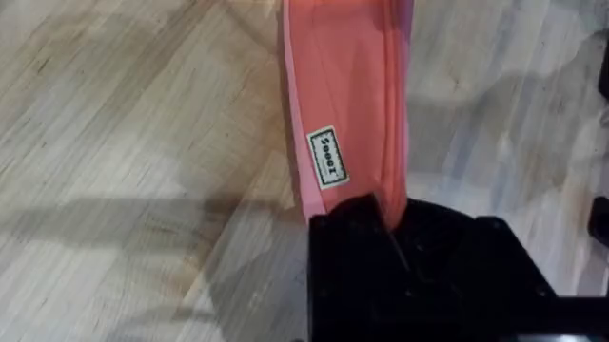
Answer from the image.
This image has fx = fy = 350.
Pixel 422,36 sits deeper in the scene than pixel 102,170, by 11 centimetres.
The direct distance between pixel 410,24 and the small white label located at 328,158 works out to 9 centimetres.
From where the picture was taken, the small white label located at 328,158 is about 22 centimetres away.
